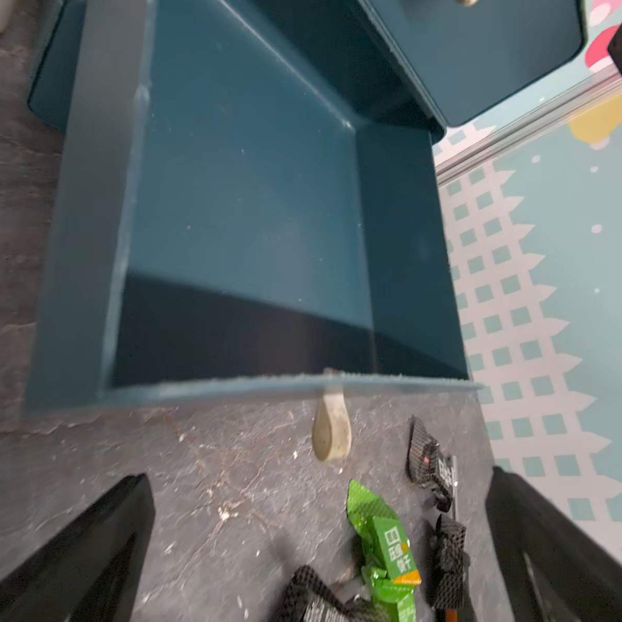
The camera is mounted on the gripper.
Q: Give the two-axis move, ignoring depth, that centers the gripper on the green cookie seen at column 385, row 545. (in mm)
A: Right: 52 mm, then down: 174 mm
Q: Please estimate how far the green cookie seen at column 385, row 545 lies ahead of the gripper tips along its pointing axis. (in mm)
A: About 88 mm
